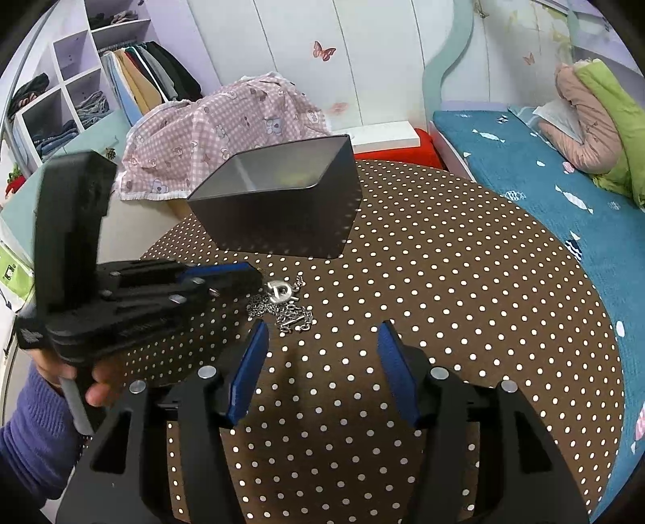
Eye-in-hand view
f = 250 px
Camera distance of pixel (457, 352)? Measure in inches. 4.9
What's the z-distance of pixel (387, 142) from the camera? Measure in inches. 41.7
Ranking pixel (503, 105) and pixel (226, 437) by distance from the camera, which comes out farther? pixel (503, 105)
